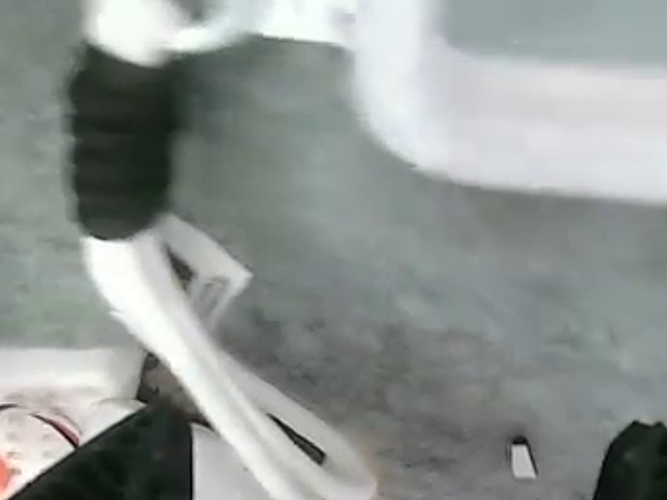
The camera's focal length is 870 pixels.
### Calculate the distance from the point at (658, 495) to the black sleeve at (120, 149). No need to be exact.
9 centimeters

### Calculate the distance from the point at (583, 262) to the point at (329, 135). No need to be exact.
5 centimeters

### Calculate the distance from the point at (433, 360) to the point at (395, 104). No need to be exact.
7 centimeters

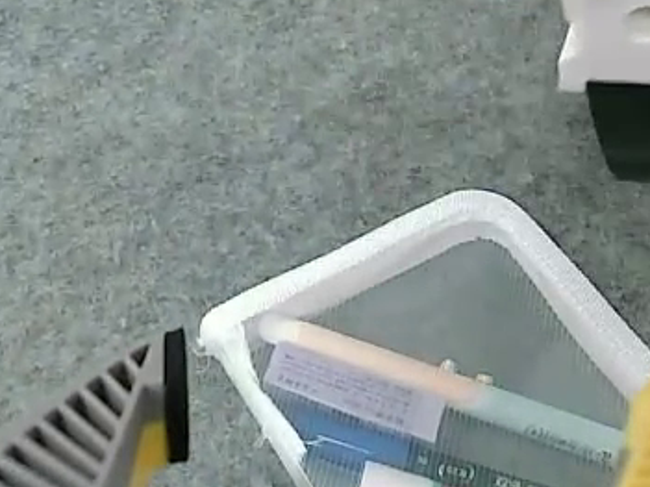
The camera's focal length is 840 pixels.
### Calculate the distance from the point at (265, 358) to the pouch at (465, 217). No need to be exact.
9 centimeters

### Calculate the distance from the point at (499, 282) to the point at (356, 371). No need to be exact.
6 centimeters

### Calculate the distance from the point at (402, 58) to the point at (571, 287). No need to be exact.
12 centimeters

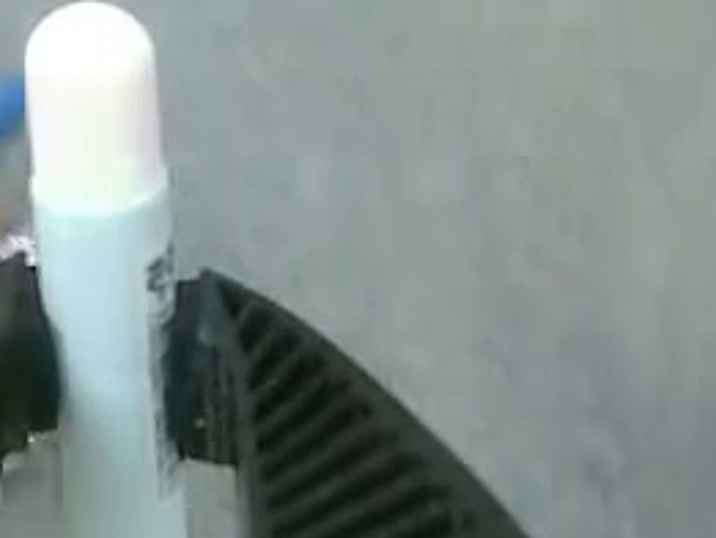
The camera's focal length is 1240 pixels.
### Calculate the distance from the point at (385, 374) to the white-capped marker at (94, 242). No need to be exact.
23 centimeters

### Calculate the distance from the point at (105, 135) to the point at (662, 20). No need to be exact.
29 centimeters

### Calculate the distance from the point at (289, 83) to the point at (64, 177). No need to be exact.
23 centimeters

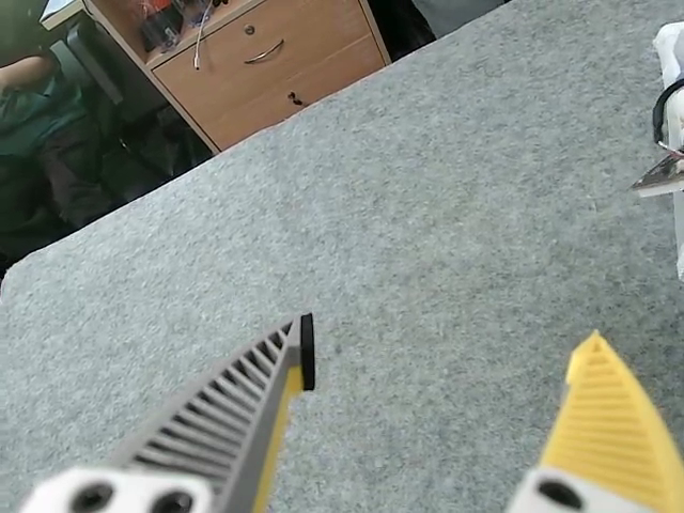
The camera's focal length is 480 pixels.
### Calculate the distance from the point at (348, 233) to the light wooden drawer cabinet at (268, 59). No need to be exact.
91 centimeters

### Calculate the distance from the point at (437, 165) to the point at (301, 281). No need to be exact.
15 centimeters

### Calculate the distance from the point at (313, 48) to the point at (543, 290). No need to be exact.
102 centimeters

